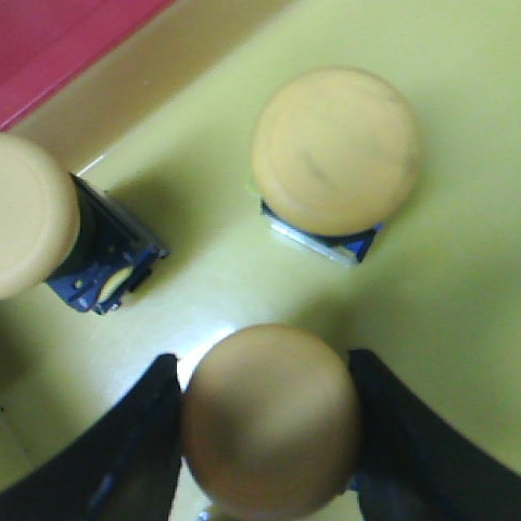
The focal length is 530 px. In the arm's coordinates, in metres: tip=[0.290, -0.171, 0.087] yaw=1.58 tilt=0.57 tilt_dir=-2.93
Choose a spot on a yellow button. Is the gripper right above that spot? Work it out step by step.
Yellow button: pixel (271, 421)
Going straight down, the gripper lands at: (276, 394)
Offset right in the image ≈ 0.002 m
Offset up in the image ≈ -0.004 m
Image right, in the arm's axes = (cos(yaw), sin(yaw)) = (cos(1.58), sin(1.58)) = (-0.009, 1.000)
Image up, in the arm's axes = (-sin(yaw), cos(yaw)) = (-1.000, -0.009)
Move = offset right × image right + offset up × image up = 0.002 × (-0.009, 1.000) + (-0.004) × (-1.000, -0.009) = (0.004, 0.002) m
Target = tip + move = (0.290, -0.171) + (0.004, 0.002) = (0.294, -0.169) m
Distance to move = √(0.004² + 0.002²) = 0.004 m
Lined up (within 0.02 m)? 0.004 < 0.02, so yes
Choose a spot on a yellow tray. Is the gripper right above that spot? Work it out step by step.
Yellow tray: pixel (494, 282)
Going straight down, the gripper lands at: (276, 394)
Offset right in the image ≈ 0.067 m
Offset up in the image ≈ 0.030 m
Image right, in the arm's axes = (cos(yaw), sin(yaw)) = (cos(1.58), sin(1.58)) = (-0.009, 1.000)
Image up, in the arm's axes = (-sin(yaw), cos(yaw)) = (-1.000, -0.009)
Move = offset right × image right + offset up × image up = 0.067 × (-0.009, 1.000) + 0.030 × (-1.000, -0.009) = (-0.031, 0.067) m
Target = tip + move = (0.290, -0.171) + (-0.031, 0.067) = (0.259, -0.104) m
Distance to move = √((-0.031)² + 0.067²) = 0.074 m
Lined up (within 0.02 m)? 0.074 ≥ 0.02, so no
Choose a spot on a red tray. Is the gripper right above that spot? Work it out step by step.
Red tray: pixel (17, 55)
Going straight down, the gripper lands at: (276, 394)
Offset right in the image ≈ -0.106 m
Offset up in the image ≈ 0.126 m
Image right, in the arm's axes = (cos(yaw), sin(yaw)) = (cos(1.58), sin(1.58)) = (-0.009, 1.000)
Image up, in the arm's axes = (-sin(yaw), cos(yaw)) = (-1.000, -0.009)
Move = offset right × image right + offset up × image up = -0.106 × (-0.009, 1.000) + 0.126 × (-1.000, -0.009) = (-0.125, -0.107) m
Target = tip + move = (0.290, -0.171) + (-0.125, -0.107) = (0.165, -0.278) m
Distance to move = √((-0.125)² + (-0.107)²) = 0.165 m
Lined up (within 0.02 m)? 0.165 ≥ 0.02, so no
